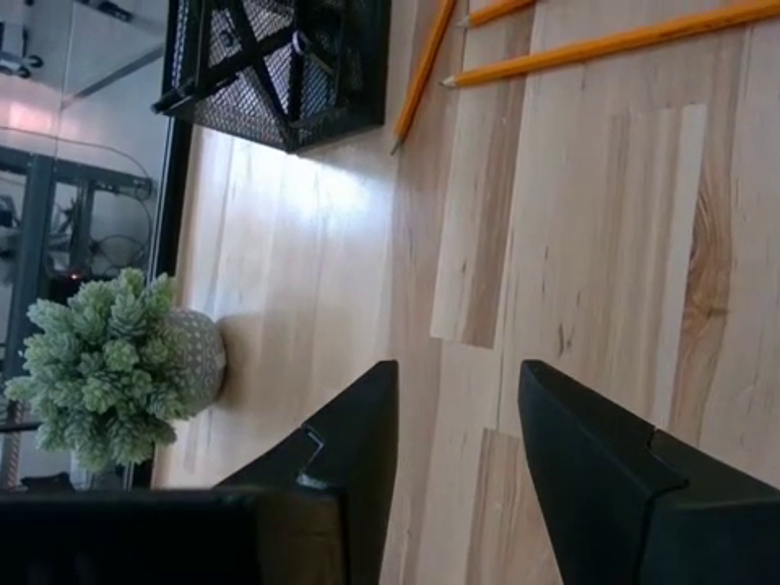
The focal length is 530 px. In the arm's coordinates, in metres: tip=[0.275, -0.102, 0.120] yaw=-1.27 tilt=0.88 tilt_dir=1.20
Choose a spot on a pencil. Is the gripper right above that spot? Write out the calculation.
Pencil: at (437, 33)
Going straight down, the gripper lands at: (679, 383)
Gap right in the picture ≈ -0.113 m
Gap up in the picture ≈ 0.198 m
Picture right, in the arm's axes = (cos(yaw), sin(yaw)) = (cos(-1.27), sin(-1.27)) = (0.296, -0.955)
Picture up, in the arm's axes = (-sin(yaw), cos(yaw)) = (0.955, 0.296)
Move = gap right × picture right + gap up × picture up = -0.113 × (0.296, -0.955) + 0.198 × (0.955, 0.296) = (0.156, 0.167) m
Target = tip + move = (0.275, -0.102) + (0.156, 0.167) = (0.431, 0.065) m
Distance to move = √(0.156² + 0.167²) = 0.229 m
Lined up (within 0.02 m)? 0.229 ≥ 0.02, so no
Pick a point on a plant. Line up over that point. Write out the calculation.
Plant: at (104, 387)
Going straight down, the gripper lands at: (679, 383)
Gap right in the picture ≈ -0.337 m
Gap up in the picture ≈ -0.003 m
Picture right, in the arm's axes = (cos(yaw), sin(yaw)) = (cos(-1.27), sin(-1.27)) = (0.296, -0.955)
Picture up, in the arm's axes = (-sin(yaw), cos(yaw)) = (0.955, 0.296)
Move = gap right × picture right + gap up × picture up = -0.337 × (0.296, -0.955) + (-0.003) × (0.955, 0.296) = (-0.103, 0.321) m
Target = tip + move = (0.275, -0.102) + (-0.103, 0.321) = (0.172, 0.219) m
Distance to move = √((-0.103)² + 0.321²) = 0.337 m
Already lined up (within 0.02 m)? 0.337 ≥ 0.02, so no
